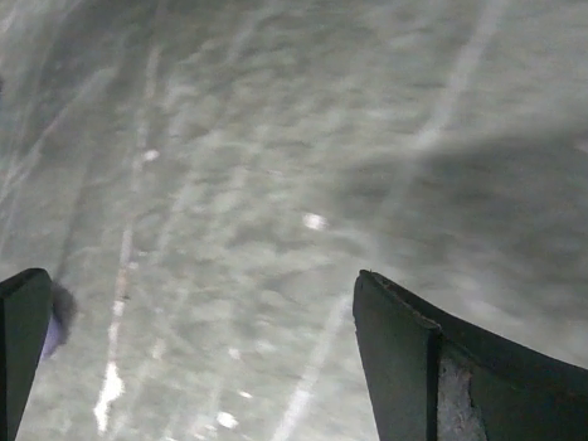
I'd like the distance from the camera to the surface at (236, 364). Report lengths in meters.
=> roughly 0.239 m
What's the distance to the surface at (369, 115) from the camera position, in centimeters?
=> roughly 22.2 cm
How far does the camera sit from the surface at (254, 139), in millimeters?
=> roughly 252 mm
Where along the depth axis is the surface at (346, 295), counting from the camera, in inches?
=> roughly 8.5 in
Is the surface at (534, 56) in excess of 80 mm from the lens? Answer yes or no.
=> yes
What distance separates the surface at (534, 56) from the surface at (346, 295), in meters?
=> roughly 0.105 m
